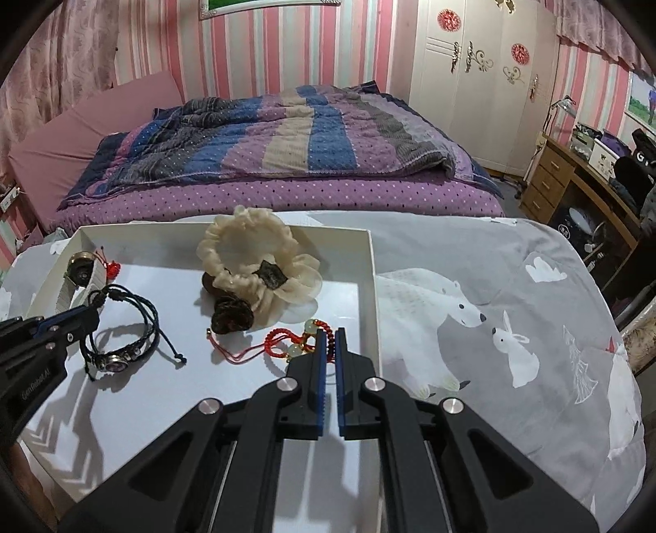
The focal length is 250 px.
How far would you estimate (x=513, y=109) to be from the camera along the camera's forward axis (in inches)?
60.12

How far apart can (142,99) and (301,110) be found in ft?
5.079

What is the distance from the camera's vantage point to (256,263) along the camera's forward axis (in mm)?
179

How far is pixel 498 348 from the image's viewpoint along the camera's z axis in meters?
0.153

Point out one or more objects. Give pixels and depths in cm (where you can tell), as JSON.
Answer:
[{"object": "black braided cord bracelet", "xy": [135, 324]}, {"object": "white wardrobe", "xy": [480, 82], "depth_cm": 141.7}, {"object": "shallow white tray", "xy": [367, 264], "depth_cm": 17.5}, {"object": "orange charm", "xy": [113, 270], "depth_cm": 18.3}, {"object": "wooden desk", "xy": [574, 176]}]

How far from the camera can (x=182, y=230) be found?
0.187 m

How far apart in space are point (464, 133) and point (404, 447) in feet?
8.181

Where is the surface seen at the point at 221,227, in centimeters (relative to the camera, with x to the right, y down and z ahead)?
(-7.9, -3.1, 17.2)

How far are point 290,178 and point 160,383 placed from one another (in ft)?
2.531

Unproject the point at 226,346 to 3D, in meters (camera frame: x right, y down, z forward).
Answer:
(-0.069, 0.052, 0.155)

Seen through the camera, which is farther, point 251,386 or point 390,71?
point 390,71

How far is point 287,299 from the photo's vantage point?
0.553 ft

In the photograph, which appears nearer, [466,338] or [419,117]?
[466,338]

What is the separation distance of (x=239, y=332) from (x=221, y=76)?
9.165ft

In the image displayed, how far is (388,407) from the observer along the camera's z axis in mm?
66

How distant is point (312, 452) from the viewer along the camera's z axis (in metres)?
0.115

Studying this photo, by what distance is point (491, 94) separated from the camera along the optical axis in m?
1.474

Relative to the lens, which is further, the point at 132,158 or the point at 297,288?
the point at 132,158
